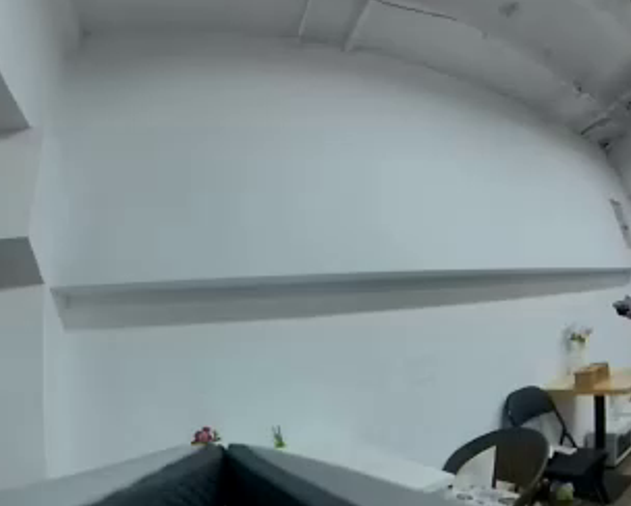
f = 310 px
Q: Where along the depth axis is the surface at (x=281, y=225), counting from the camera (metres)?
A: 1.357
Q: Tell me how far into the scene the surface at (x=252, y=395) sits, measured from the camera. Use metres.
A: 1.203
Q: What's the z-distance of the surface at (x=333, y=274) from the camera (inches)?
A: 54.8
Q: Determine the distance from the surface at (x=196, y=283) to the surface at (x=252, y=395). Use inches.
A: 20.8
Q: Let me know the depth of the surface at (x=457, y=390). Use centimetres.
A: 160.0
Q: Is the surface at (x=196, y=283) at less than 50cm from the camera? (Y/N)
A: N
